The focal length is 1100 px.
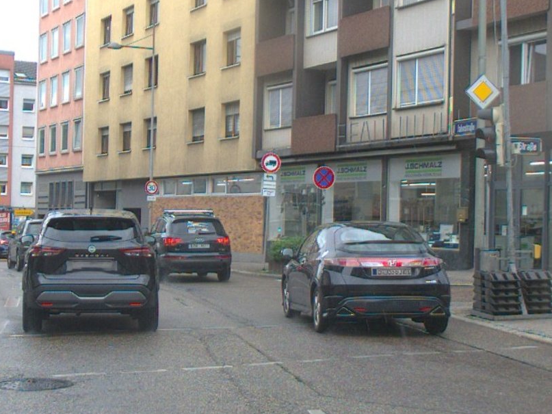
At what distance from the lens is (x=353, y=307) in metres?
14.2

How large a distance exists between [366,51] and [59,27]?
3458 cm

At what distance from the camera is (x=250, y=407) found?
8.93 m

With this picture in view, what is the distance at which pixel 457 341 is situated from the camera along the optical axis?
13978mm

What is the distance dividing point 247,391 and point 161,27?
4240 cm

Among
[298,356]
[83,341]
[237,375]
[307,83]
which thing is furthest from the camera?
[307,83]

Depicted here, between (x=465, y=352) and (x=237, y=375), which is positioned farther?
(x=465, y=352)

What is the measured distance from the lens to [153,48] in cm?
5174

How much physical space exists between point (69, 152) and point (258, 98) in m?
24.4

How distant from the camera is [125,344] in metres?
13.3

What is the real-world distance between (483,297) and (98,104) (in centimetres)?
4374

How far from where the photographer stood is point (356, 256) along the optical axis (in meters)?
14.3

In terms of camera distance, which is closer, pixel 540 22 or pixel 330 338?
pixel 330 338

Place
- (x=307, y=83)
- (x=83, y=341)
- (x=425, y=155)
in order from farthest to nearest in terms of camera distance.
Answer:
(x=307, y=83)
(x=425, y=155)
(x=83, y=341)

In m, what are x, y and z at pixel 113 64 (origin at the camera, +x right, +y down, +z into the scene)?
(-8.41, -7.00, 56.52)

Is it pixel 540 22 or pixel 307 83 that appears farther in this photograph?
pixel 307 83

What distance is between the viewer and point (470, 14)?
31.8m

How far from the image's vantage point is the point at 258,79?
41946mm

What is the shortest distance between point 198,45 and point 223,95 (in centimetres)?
409

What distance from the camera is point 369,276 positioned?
14.2 meters

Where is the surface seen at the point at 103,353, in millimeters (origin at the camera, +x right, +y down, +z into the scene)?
(-1945, 1579, 12364)

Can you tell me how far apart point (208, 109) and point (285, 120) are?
5975 millimetres

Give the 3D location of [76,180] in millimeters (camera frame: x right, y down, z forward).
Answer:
(-11460, -1423, 62852)
